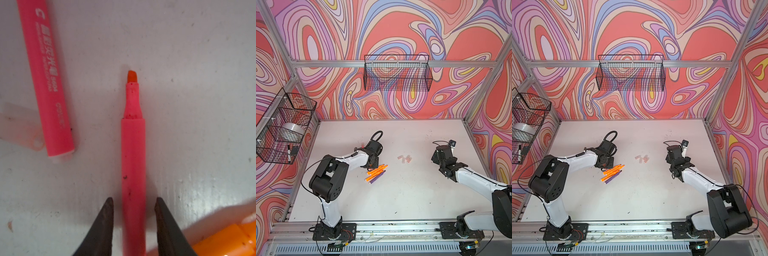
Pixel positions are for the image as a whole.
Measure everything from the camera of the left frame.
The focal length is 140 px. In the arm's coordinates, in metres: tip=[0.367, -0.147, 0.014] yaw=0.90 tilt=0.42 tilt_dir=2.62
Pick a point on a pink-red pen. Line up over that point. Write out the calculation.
Pink-red pen: at (132, 143)
Where the gripper would land: (132, 208)
Offset right in the image: about 0.000 m
Offset up in the image: about 0.041 m
Image right, in the arm's axes = (cos(yaw), sin(yaw)) = (cos(0.90), sin(0.90)) = (0.622, 0.783)
Image up, in the arm's axes = (-sin(yaw), cos(yaw)) = (-0.783, 0.622)
Move = offset right * image right + offset up * image up = 0.000 * (0.622, 0.783) + 0.041 * (-0.783, 0.622) = (-0.032, 0.026) m
New position = tip + move = (0.367, -0.147) + (-0.032, 0.026) = (0.335, -0.121) m
Distance to move = sqrt((-0.032)^2 + 0.026^2) = 0.041 m
Already lined up (within 0.02 m)? 0.041 >= 0.02, so no
